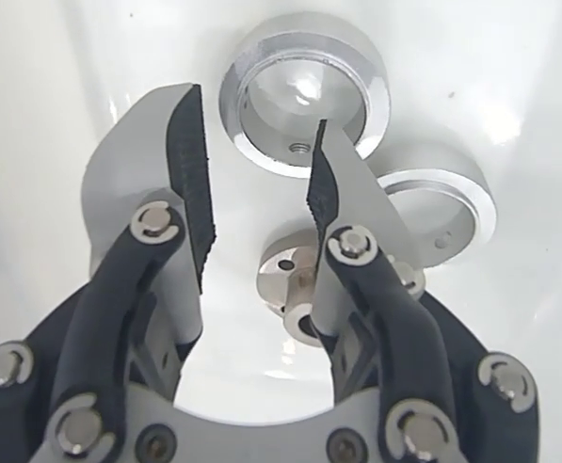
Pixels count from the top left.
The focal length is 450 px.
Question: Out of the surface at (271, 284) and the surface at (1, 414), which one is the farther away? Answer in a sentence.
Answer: The surface at (271, 284) is farther.

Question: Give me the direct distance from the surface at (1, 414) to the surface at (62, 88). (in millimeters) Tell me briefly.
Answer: ~113 mm

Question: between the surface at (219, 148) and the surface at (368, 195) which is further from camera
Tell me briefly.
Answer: Probably the surface at (219, 148).

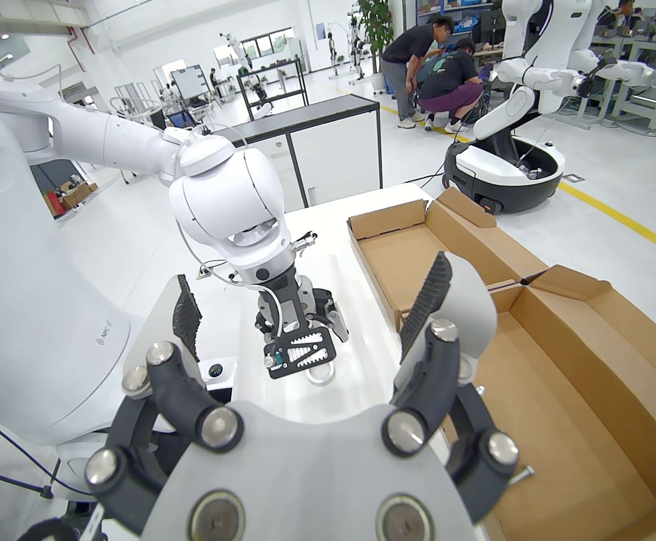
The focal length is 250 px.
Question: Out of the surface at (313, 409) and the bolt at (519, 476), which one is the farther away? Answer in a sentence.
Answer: The surface at (313, 409) is farther.

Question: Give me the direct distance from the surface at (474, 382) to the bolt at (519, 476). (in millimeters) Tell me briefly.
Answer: ~119 mm

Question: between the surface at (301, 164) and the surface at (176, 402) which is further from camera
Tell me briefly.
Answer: Probably the surface at (301, 164).

